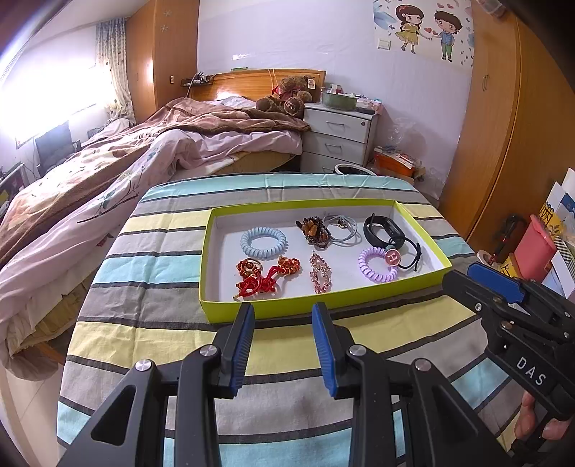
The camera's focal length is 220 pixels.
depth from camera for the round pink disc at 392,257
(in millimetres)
That's 238 mm.
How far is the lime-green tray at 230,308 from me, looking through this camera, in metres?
Somewhere near 0.175 m.
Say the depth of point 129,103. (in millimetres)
That's 1624 mm.
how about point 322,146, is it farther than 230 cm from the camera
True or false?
false
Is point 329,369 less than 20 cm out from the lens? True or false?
true
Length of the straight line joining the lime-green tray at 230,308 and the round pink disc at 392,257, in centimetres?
Best guess: 18.8 cm.
